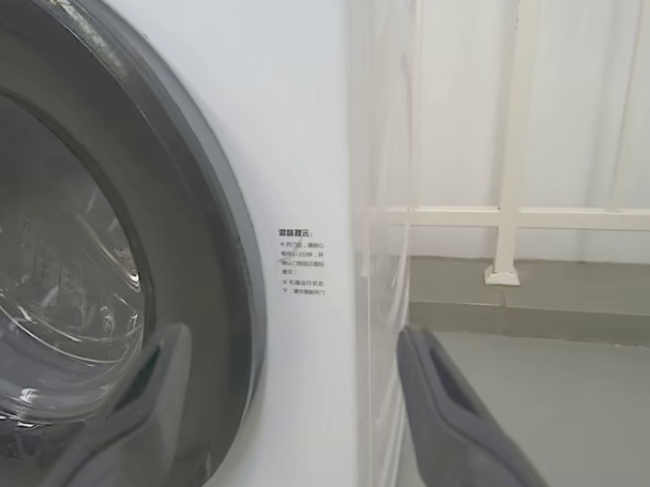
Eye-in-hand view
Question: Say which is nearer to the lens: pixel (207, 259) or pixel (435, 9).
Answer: pixel (207, 259)

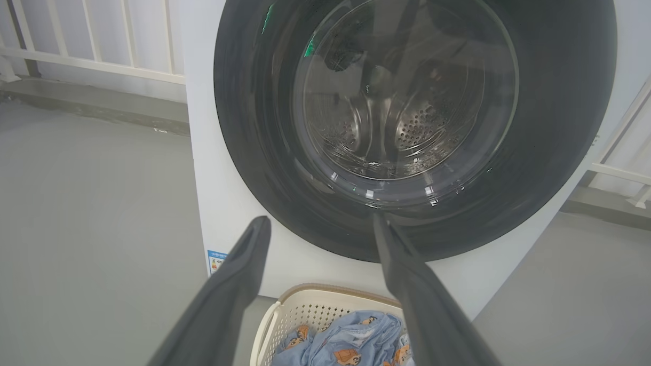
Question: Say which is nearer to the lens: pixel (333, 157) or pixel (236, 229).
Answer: pixel (333, 157)

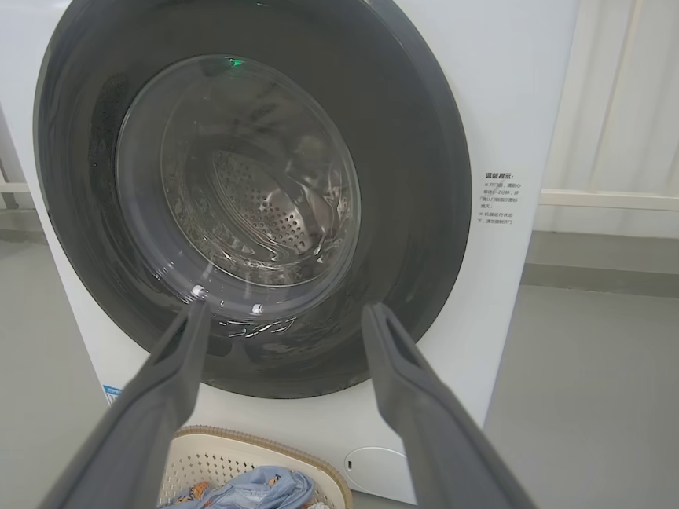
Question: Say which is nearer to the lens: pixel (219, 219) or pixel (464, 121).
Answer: pixel (464, 121)

